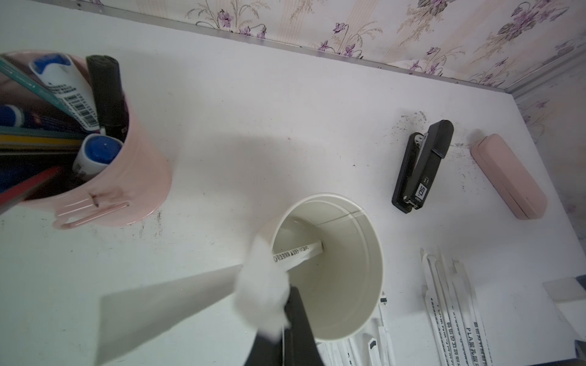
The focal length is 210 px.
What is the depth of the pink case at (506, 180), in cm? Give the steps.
Real span ≈ 6.9 cm
Opposite edges: (495, 189), (525, 168)
Apparent span = √((525 - 495)² + (189 - 168)²) = 37 px
Distance from the camera = focal length · real span / apparent span = 210 · 6.9 / 37 = 39.2 cm
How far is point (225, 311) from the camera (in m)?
0.218
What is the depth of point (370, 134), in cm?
35.3
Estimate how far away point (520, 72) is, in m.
0.532
